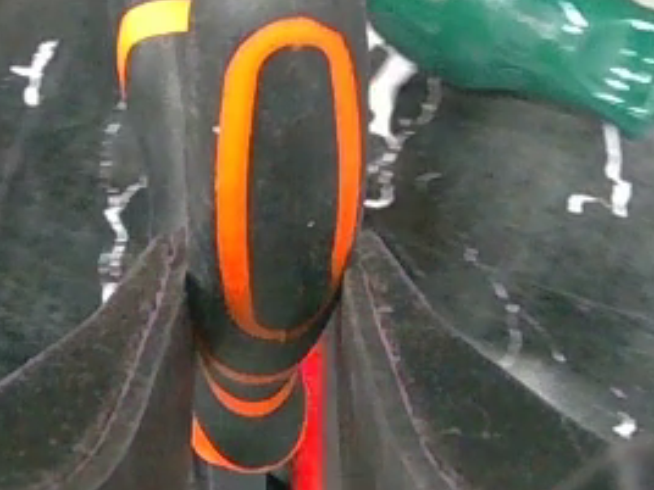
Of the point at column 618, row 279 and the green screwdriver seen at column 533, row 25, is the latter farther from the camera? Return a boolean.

false

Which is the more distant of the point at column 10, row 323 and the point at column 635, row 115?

I'd go with the point at column 10, row 323.

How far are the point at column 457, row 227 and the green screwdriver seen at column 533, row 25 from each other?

They're about 2.2 inches apart.

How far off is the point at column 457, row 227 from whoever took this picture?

It's 8.8 inches away.

